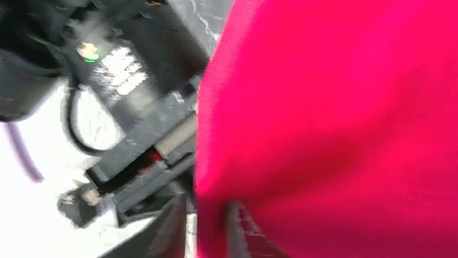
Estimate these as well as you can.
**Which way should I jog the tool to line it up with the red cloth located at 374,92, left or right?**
Confirmed: right.

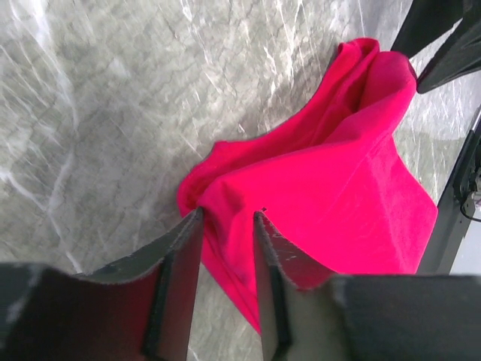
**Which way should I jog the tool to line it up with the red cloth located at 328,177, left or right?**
Confirmed: right.

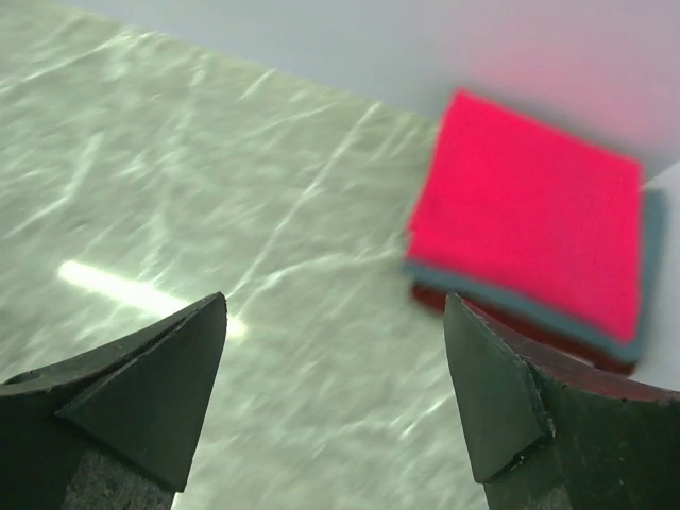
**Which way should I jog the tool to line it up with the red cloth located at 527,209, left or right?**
Confirmed: right.

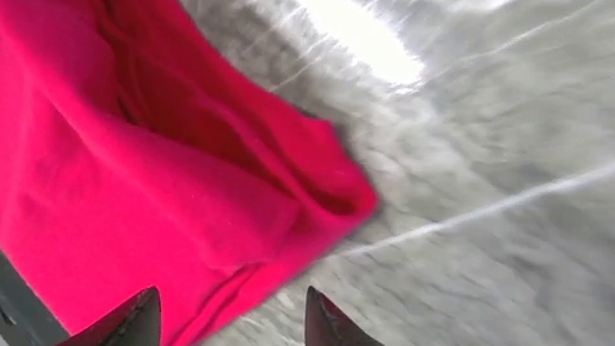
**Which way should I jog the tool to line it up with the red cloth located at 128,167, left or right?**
Confirmed: left.

